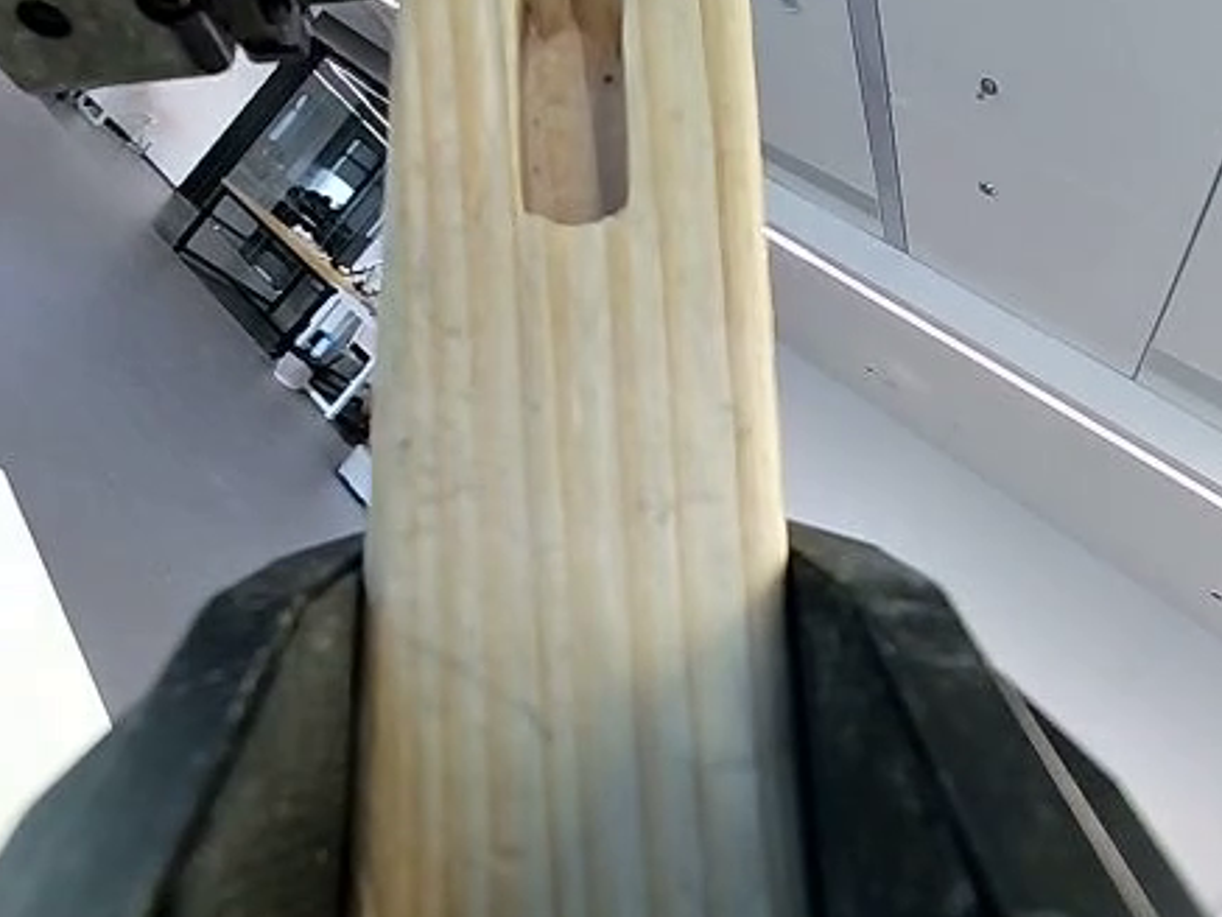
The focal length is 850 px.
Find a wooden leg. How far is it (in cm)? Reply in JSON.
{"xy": [577, 837], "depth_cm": 7.6}
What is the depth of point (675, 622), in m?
0.080
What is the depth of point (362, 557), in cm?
8.4
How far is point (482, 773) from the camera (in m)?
0.076
